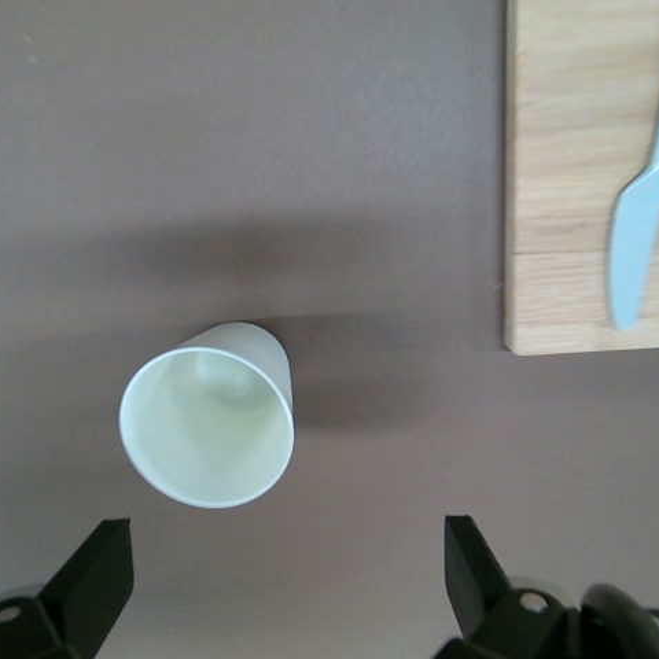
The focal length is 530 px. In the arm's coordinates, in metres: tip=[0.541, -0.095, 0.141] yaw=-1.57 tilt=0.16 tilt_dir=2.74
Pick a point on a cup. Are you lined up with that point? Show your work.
Cup: at (239, 445)
Spot straight below the gripper: (316, 369)
Offset right in the picture: about -0.037 m
Offset up in the picture: about -0.026 m
Picture right, in the arm's axes = (cos(yaw), sin(yaw)) = (cos(-1.57), sin(-1.57)) = (0.001, -1.000)
Picture up, in the arm's axes = (-sin(yaw), cos(yaw)) = (1.000, 0.001)
Move = offset right * picture right + offset up * picture up = -0.037 * (0.001, -1.000) + (-0.026) * (1.000, 0.001) = (-0.026, 0.037) m
Goal = tip + move = (0.541, -0.095) + (-0.026, 0.037) = (0.515, -0.058) m
Length of the move = sqrt((-0.026)^2 + 0.037^2) = 0.045 m
Lined up (within 0.02 m)? 0.045 >= 0.02, so no
